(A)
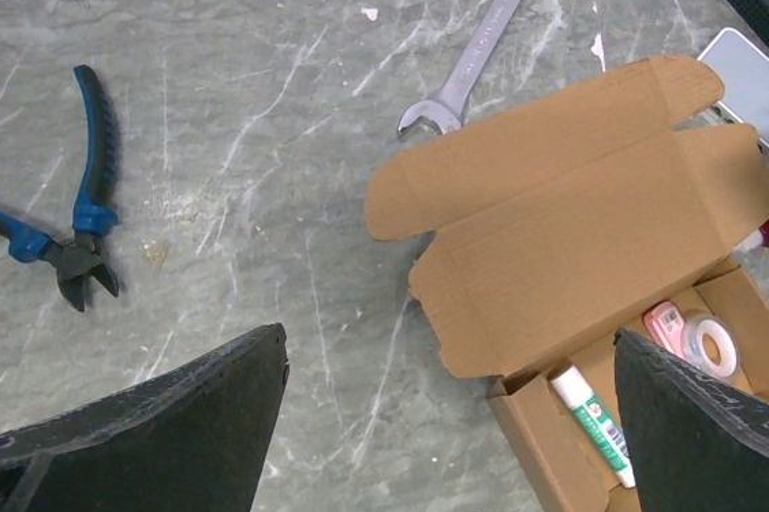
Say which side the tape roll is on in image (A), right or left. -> right
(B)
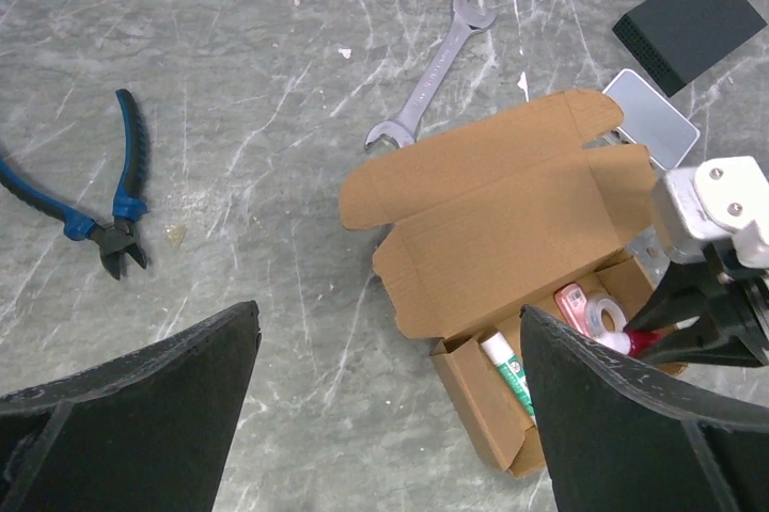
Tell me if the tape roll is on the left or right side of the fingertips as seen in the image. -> right
